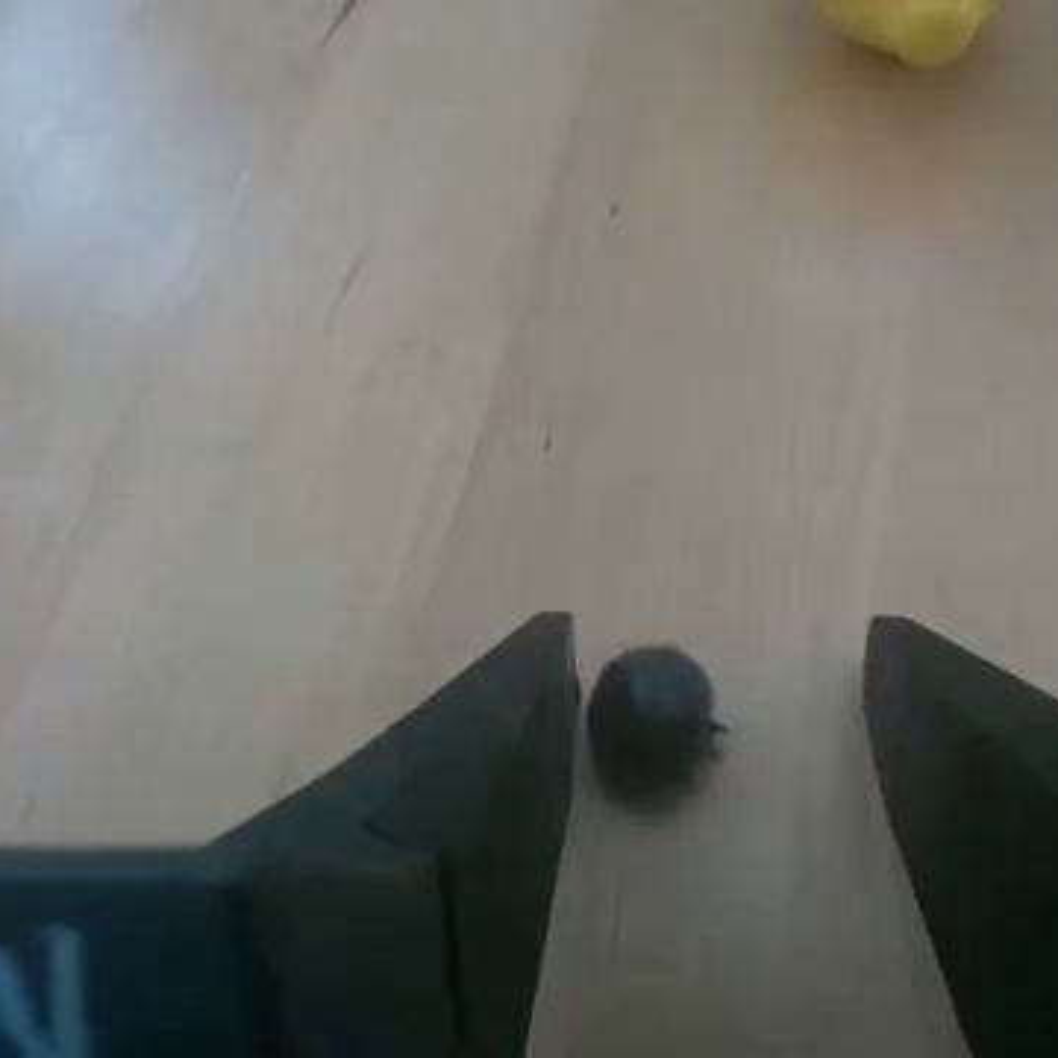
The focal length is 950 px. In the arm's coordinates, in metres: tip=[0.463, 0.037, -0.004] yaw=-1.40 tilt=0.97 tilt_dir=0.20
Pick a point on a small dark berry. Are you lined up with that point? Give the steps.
Small dark berry: pixel (650, 715)
Spot straight below the gripper: (717, 690)
Offset right in the picture ≈ -0.008 m
Offset up in the picture ≈ -0.005 m
Picture right, in the arm's axes = (cos(yaw), sin(yaw)) = (cos(-1.40), sin(-1.40)) = (0.170, -0.985)
Picture up, in the arm's axes = (-sin(yaw), cos(yaw)) = (0.985, 0.170)
Move = offset right × picture right + offset up × picture up = -0.008 × (0.170, -0.985) + (-0.005) × (0.985, 0.170) = (-0.006, 0.007) m
New position = tip + move = (0.463, 0.037) + (-0.006, 0.007) = (0.457, 0.044) m
Length of the move = √((-0.006)² + 0.007²) = 0.009 m
Lined up (within 0.02 m)? 0.009 < 0.02, so yes
